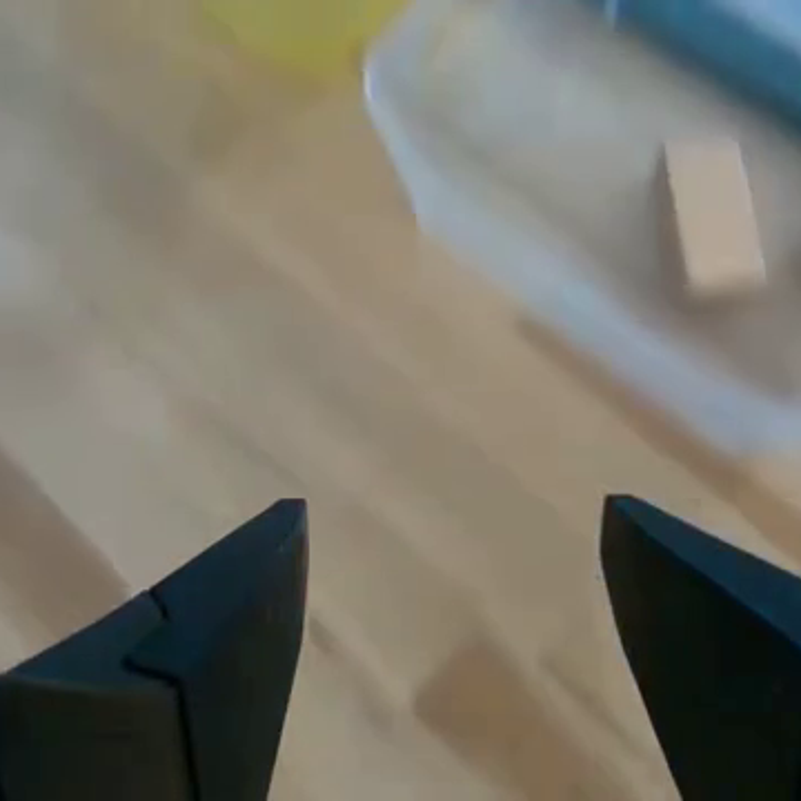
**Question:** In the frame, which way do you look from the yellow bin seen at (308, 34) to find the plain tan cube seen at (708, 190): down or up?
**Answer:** down

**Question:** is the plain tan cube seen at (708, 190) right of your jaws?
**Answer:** yep

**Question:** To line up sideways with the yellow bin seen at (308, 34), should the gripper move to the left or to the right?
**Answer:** left

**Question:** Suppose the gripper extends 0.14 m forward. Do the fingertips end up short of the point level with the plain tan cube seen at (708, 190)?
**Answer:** yep

